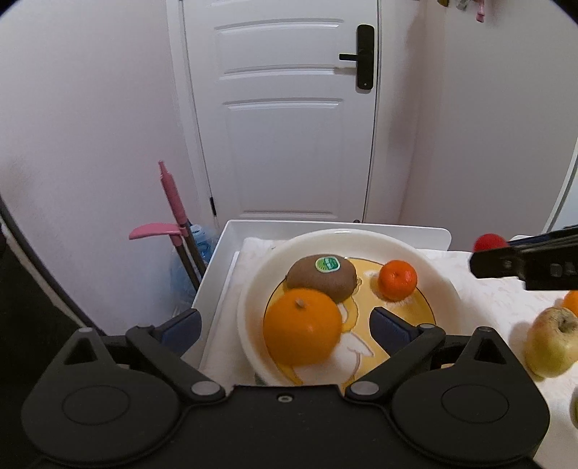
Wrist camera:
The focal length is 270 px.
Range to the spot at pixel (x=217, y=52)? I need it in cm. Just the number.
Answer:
82.0
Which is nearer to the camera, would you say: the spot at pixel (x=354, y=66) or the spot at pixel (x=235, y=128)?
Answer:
spot at pixel (x=354, y=66)
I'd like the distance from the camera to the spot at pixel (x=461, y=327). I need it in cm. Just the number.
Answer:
18.5
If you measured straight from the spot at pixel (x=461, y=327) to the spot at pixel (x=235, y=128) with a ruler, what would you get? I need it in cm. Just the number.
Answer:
109.1
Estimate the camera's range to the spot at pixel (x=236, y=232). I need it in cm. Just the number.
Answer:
30.2
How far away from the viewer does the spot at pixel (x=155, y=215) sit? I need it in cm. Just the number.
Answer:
89.9
